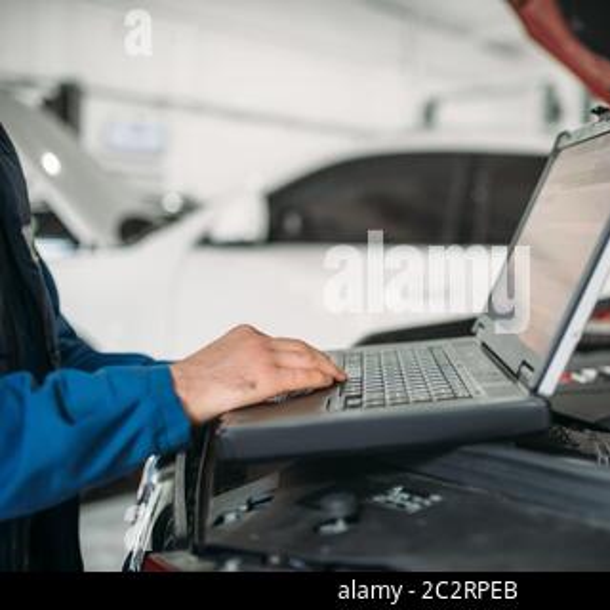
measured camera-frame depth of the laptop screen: 963 millimeters
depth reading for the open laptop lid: 918 millimeters
